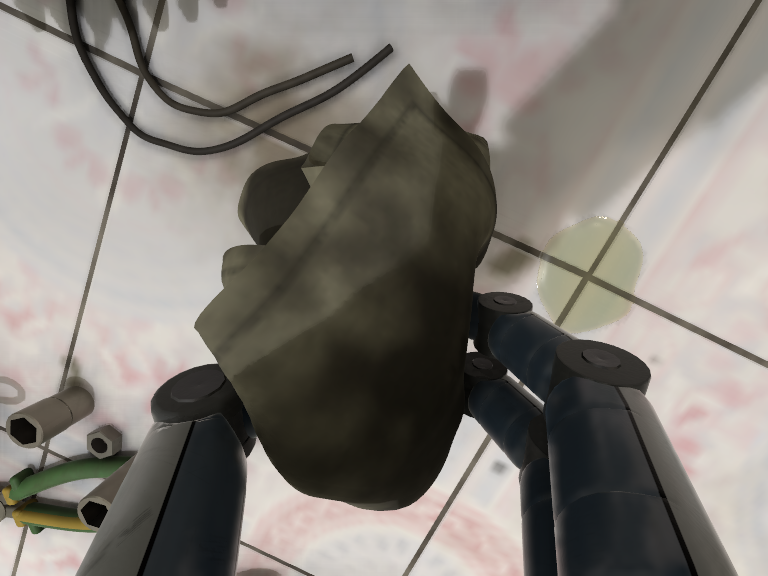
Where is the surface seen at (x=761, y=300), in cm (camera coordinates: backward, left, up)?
(-19.9, -22.6, -0.7)

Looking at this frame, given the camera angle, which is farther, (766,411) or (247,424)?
(766,411)

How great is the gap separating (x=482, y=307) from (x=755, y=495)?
28.6cm

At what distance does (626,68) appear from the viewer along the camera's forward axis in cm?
18.2

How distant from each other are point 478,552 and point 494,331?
249 mm

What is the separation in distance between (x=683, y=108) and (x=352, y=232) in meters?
0.220

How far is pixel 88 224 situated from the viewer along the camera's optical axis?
0.228 m

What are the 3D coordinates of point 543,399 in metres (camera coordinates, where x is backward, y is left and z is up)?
(-0.080, -0.038, -0.027)

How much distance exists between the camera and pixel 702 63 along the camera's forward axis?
0.584ft

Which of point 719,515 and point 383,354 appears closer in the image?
point 383,354

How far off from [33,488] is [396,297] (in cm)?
36.5

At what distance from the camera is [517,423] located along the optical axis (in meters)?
0.088

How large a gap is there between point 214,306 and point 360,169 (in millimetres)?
45

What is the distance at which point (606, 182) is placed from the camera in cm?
19.4

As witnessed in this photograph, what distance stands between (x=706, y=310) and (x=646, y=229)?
2.52 inches

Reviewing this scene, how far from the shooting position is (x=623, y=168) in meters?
0.191

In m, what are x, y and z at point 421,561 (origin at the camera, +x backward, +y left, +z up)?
(-0.258, -0.029, -0.213)

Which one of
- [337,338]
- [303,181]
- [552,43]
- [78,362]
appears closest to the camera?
[337,338]

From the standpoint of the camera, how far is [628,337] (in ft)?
0.689

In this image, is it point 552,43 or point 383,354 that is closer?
point 383,354

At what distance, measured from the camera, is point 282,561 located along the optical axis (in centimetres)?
27.1

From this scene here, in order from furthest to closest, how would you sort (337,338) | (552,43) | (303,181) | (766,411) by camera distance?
1. (766,411)
2. (552,43)
3. (303,181)
4. (337,338)

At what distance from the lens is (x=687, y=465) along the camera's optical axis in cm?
22.3
